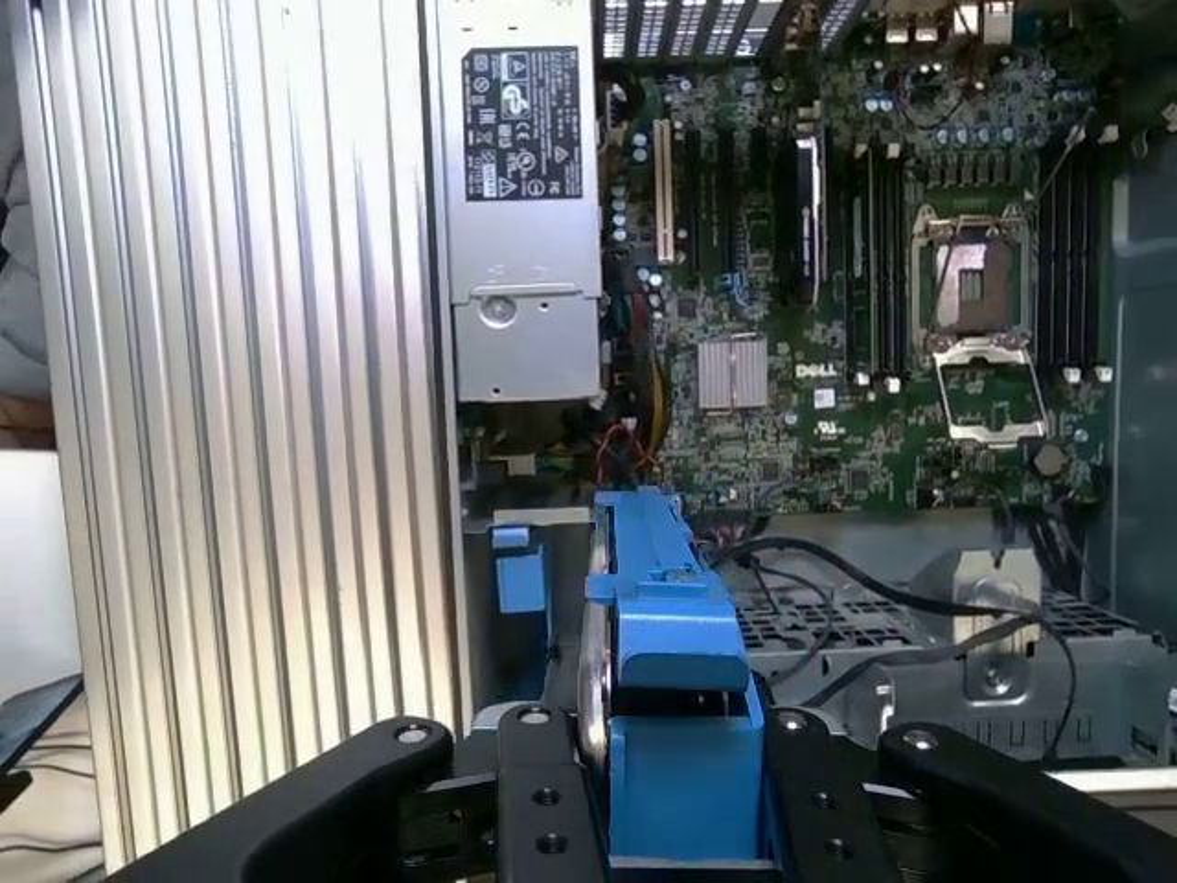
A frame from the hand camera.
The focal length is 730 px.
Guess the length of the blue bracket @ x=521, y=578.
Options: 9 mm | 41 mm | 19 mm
41 mm
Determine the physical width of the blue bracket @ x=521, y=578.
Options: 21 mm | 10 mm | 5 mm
21 mm
